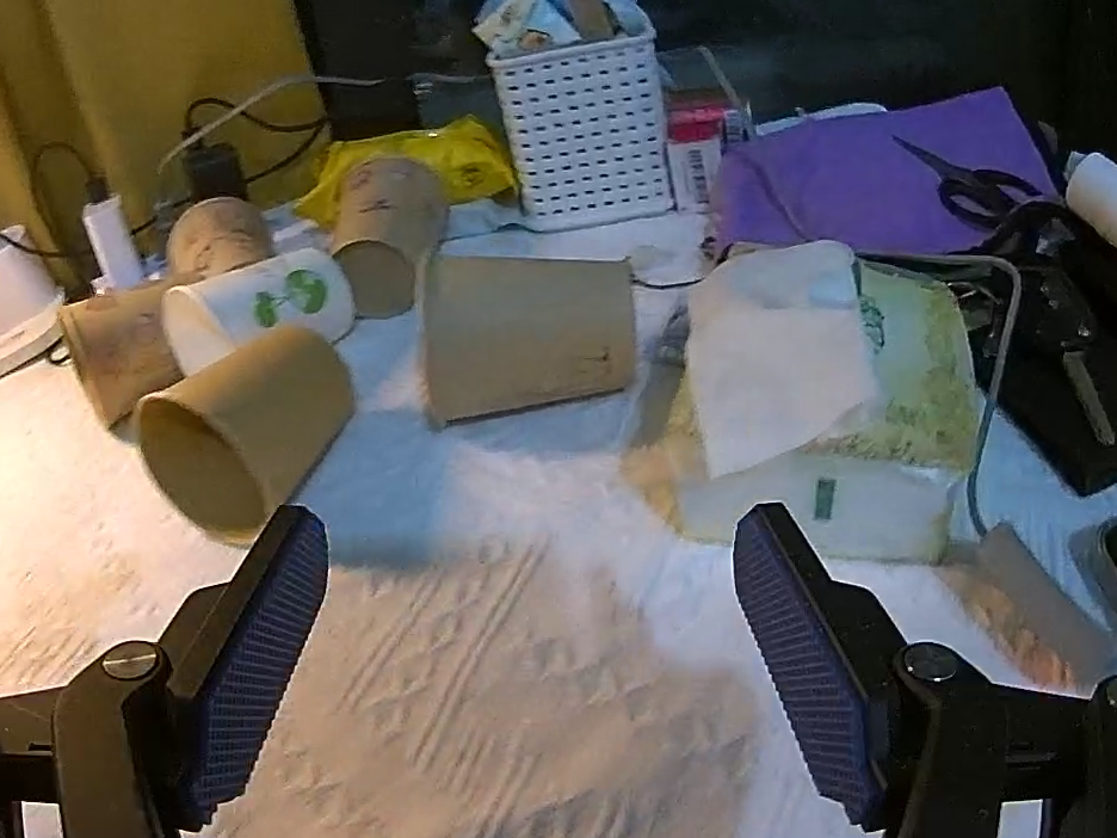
(1) Suppose the image is mirrored so that its left and right trade places. Is the tissue pack then on the left or right side?
Solution: left
(2) Which side of the green logo is the lit desk lamp on, right or left?
Solution: left
(3) If a photographer sorted just the tissue pack and the green logo into near and far layers, would the tissue pack go in the background or the foreground?
Solution: the foreground
(4) With view-space z negative in front of the camera, would the lit desk lamp or the tissue pack have a z of smaller magnitude? Answer the lit desk lamp or the tissue pack.
Solution: the tissue pack
(5) Told to pick the object farther right in the photo, which should the robot choose: the lit desk lamp or the tissue pack?
Solution: the tissue pack
